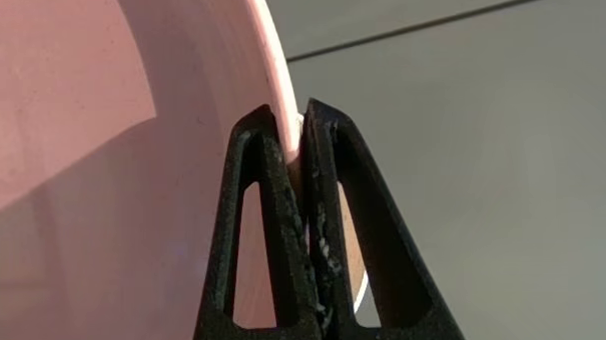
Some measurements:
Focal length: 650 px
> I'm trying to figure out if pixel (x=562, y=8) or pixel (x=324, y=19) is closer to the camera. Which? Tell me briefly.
pixel (x=562, y=8)
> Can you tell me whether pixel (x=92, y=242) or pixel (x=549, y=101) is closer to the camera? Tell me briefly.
Pixel (x=92, y=242), I think.
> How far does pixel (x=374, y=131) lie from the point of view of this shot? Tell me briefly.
Roughly 39.5 cm.
